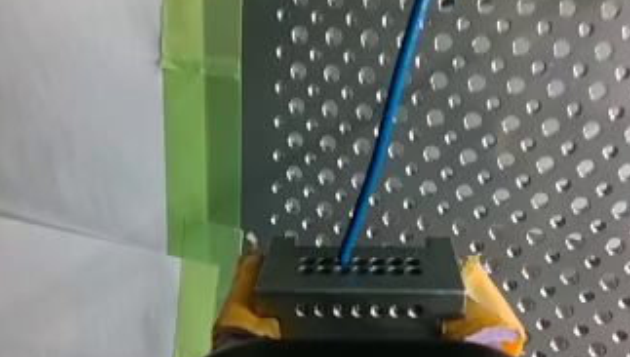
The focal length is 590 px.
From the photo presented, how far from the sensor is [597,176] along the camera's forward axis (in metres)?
0.298

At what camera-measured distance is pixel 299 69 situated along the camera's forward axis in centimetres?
33.6

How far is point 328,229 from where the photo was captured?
34.9 centimetres

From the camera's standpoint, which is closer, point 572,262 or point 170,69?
point 572,262

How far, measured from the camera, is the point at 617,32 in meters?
0.284

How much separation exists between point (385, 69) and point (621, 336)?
19.6cm

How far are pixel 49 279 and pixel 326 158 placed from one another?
22.5 cm

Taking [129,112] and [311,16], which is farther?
[129,112]

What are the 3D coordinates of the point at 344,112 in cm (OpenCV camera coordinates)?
(1.7, -3.8, 33.3)

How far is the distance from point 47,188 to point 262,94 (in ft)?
0.556

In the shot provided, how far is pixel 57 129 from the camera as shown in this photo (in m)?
0.395

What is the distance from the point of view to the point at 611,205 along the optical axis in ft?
0.980

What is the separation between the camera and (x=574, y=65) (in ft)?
0.958

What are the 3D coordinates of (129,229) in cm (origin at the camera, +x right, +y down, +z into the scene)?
(-12.0, 3.3, 39.1)

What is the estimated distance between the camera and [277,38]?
1.103 feet

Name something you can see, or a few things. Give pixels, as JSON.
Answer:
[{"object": "blue cable", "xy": [389, 110]}, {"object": "connector", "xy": [361, 274]}]

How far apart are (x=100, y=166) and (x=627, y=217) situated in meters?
0.315

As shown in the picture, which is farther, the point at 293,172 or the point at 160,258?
the point at 160,258
